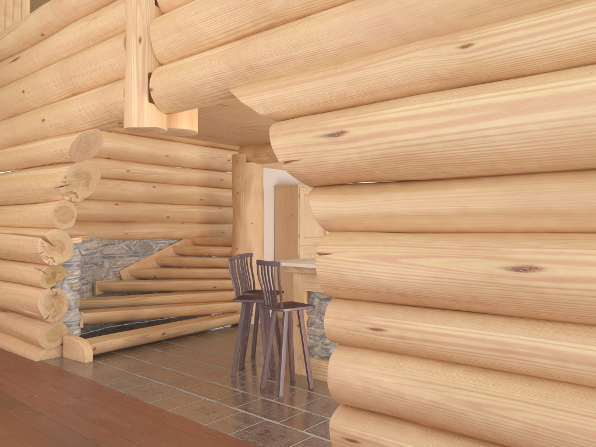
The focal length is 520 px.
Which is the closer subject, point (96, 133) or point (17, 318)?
point (96, 133)

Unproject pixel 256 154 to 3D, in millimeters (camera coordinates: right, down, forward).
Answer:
(-696, -1153, 8630)

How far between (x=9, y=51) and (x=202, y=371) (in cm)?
530

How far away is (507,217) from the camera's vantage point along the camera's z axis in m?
2.79

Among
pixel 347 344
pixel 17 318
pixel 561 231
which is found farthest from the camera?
pixel 17 318

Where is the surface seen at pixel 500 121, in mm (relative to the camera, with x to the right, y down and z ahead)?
(1035, -518, 2634)

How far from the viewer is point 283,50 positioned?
3721mm

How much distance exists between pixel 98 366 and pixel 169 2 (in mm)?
4135

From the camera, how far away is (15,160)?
22.9 ft

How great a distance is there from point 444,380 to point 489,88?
5.33 ft

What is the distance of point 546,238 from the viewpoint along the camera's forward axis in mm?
2624

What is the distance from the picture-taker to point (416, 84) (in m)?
3.12

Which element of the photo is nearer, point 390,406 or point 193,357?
point 390,406

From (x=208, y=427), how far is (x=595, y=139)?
11.5ft

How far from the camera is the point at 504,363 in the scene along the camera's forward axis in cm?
270

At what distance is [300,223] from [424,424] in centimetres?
615

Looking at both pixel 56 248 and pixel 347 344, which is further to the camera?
pixel 56 248

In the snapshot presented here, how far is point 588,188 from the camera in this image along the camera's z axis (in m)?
2.52

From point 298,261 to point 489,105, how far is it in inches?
140

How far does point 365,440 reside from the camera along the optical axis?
10.6 ft

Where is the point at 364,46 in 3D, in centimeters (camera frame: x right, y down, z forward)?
(43, -114, 333)

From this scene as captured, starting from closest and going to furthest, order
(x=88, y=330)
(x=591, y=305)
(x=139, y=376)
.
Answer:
1. (x=591, y=305)
2. (x=139, y=376)
3. (x=88, y=330)

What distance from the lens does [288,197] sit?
926 cm
